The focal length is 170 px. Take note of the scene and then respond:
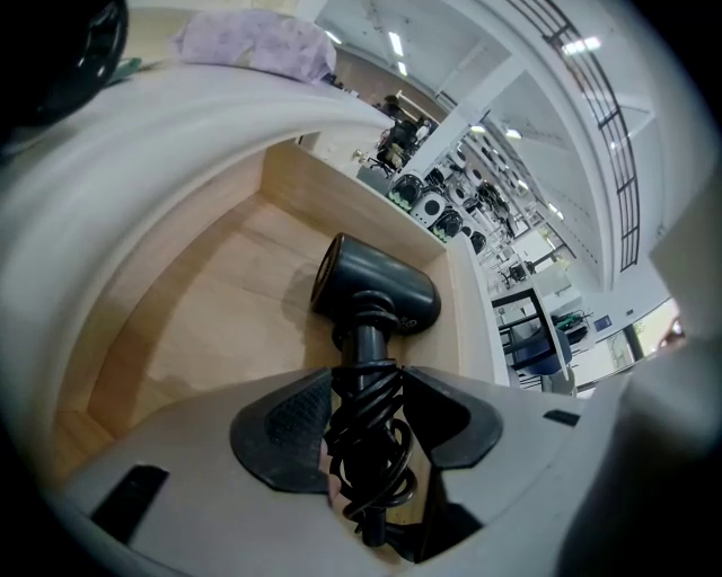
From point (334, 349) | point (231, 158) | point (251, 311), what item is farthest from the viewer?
point (334, 349)

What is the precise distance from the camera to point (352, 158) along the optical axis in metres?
0.323

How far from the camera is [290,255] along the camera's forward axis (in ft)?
0.566

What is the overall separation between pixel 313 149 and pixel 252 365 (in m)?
0.237

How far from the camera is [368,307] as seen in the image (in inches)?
4.53

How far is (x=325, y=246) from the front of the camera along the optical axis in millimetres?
203

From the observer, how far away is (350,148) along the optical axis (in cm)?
27.5

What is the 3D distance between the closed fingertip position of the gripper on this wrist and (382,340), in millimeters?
17

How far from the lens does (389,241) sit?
8.38 inches

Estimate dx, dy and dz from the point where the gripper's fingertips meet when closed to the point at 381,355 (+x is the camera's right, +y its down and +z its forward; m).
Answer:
(0.001, -0.009, -0.006)

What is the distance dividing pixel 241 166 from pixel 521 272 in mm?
5443

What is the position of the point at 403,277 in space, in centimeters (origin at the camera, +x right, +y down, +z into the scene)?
(2.9, -0.7, 13.5)

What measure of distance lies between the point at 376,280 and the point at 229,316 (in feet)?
0.401

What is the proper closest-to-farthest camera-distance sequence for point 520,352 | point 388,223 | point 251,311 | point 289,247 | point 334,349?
1. point 251,311
2. point 334,349
3. point 289,247
4. point 388,223
5. point 520,352

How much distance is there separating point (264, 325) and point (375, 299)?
0.096m

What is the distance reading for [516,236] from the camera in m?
2.428

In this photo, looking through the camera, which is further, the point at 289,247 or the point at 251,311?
the point at 289,247

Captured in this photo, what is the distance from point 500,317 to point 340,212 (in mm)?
2835

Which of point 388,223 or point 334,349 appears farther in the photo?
point 388,223

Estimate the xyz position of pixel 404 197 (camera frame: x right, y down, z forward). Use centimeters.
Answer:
(42.5, -101.8, 179.9)

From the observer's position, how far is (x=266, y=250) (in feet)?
0.524

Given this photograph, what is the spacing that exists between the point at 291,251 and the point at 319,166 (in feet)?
0.328

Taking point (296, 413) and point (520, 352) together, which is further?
point (520, 352)

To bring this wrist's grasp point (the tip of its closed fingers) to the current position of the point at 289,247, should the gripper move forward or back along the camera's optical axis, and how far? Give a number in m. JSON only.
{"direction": "forward", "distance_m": 0.066}

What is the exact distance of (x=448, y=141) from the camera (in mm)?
1696

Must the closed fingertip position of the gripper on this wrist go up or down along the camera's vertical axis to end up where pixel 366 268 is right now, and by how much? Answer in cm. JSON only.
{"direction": "up", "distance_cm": 6.6}

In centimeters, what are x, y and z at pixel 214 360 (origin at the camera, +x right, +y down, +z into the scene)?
(-11.4, 5.5, 9.6)
